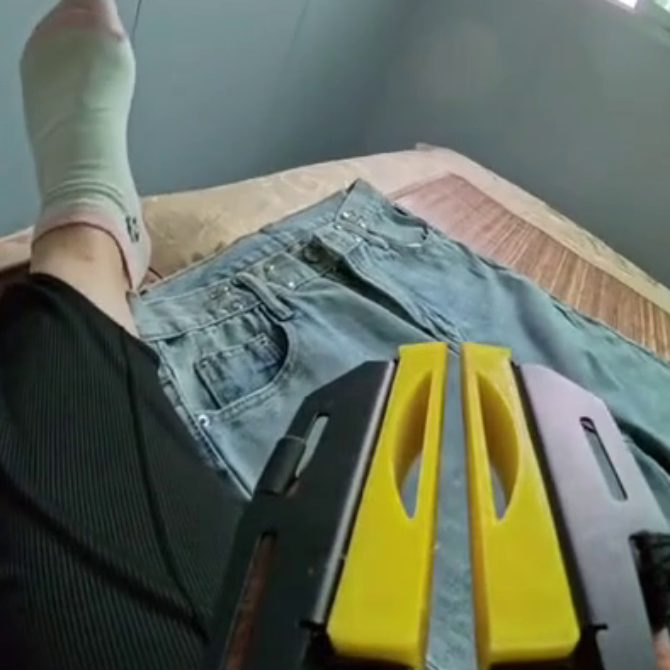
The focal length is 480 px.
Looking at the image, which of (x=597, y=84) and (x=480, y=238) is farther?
(x=597, y=84)

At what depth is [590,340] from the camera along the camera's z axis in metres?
0.617

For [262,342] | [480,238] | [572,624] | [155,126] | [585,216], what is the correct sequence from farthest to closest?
[585,216] → [155,126] → [480,238] → [262,342] → [572,624]

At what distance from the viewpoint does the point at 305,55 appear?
1.426m

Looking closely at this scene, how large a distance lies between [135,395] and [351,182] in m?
0.568

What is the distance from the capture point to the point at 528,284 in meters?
0.655

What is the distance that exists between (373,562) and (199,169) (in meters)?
1.483

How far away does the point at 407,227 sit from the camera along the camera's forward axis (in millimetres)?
675

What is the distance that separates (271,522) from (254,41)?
1477mm

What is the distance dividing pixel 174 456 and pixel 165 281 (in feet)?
0.826

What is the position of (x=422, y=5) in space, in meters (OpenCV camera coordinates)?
(0.280, -1.310, 1.639)

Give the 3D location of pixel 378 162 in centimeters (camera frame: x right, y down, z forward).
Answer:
(6.9, -31.0, 83.4)

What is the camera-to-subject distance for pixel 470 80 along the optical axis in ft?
5.410

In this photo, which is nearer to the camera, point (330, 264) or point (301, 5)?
point (330, 264)

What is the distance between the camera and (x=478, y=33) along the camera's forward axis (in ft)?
5.167

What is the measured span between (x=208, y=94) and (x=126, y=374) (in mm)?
1252

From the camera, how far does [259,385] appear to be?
1.265 feet

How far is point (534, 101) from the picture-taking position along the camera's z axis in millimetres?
1555

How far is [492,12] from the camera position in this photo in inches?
60.10

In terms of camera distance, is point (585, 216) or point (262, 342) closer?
point (262, 342)

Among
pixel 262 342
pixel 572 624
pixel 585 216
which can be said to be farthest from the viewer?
pixel 585 216

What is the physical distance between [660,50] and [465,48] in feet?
2.424

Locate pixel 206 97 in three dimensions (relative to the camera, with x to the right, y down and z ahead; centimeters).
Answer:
(-38.1, -65.2, 125.4)
